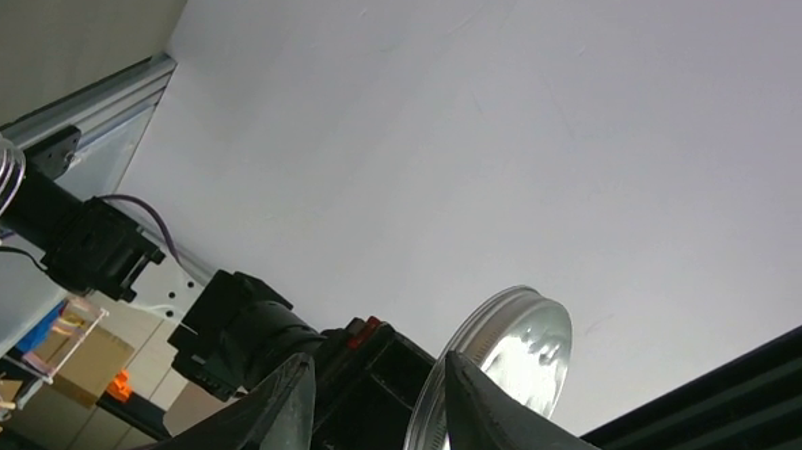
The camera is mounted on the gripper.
Horizontal alignment with the round metal lid seen at (517, 335) requires moving which way, left or right?
right
How far must the end effector move forward until its tips are level with the round metal lid seen at (517, 335)?
1.4 centimeters
